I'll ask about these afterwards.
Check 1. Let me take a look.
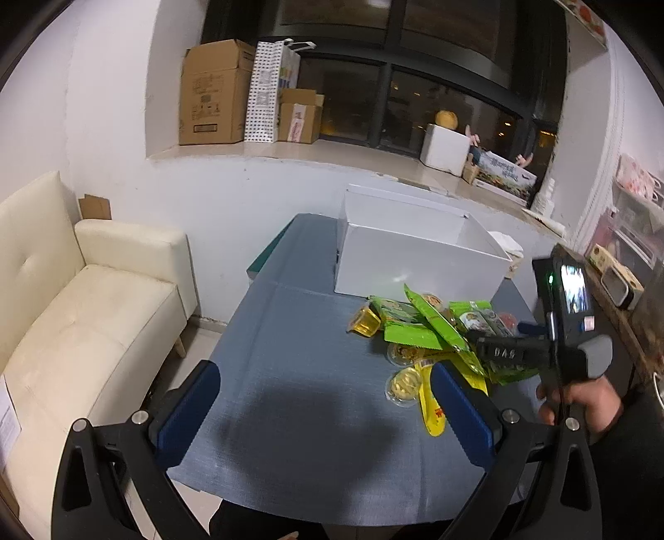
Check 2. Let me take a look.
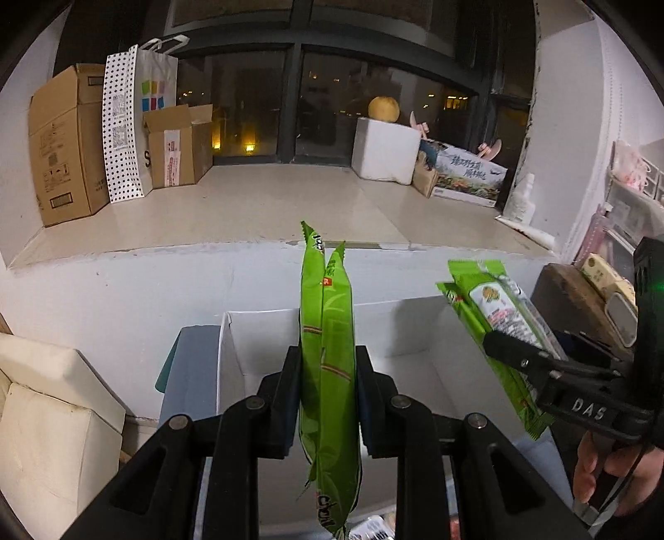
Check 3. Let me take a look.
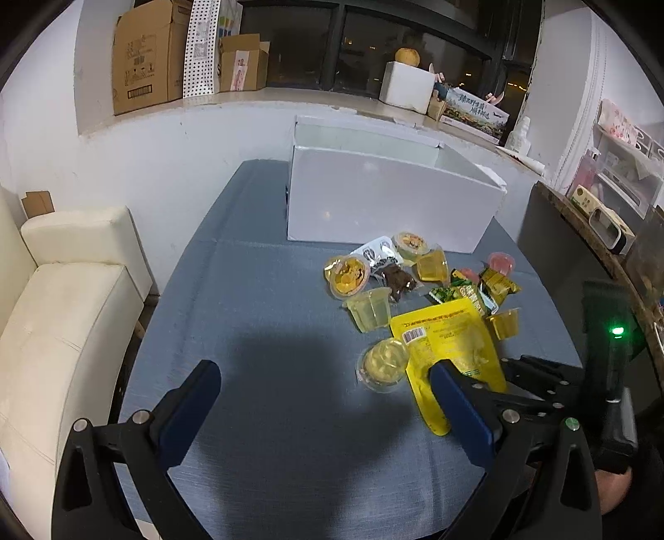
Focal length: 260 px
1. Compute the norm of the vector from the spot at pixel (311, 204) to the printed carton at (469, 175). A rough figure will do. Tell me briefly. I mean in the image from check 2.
512mm
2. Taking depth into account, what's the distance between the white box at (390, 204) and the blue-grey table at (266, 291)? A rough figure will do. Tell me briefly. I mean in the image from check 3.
169mm or so.
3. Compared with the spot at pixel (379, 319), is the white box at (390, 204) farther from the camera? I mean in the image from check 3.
yes
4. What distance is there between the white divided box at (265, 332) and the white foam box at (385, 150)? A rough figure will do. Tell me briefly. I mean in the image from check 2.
It comes to 602mm.
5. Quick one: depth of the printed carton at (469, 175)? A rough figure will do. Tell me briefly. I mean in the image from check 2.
629mm.
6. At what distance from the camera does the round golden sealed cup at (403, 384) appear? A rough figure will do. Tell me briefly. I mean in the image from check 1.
Depth: 272mm.
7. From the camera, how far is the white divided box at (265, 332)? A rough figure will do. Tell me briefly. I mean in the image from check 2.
272mm from the camera.
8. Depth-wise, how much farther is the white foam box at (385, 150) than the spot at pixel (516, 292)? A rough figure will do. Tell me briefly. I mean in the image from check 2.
Approximately 452mm.
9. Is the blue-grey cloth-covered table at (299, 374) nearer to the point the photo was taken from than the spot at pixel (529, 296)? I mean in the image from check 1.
yes
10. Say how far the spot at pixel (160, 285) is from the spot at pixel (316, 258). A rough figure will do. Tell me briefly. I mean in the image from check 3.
779mm or so.
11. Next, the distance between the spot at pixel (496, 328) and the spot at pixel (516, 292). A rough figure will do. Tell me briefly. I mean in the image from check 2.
Looks like 54mm.
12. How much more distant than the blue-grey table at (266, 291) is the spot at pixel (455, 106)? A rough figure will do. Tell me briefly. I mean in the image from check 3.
Estimated 398mm.
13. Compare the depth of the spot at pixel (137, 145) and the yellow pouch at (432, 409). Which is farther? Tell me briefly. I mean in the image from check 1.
the spot at pixel (137, 145)
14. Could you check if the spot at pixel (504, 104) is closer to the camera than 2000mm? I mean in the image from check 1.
yes
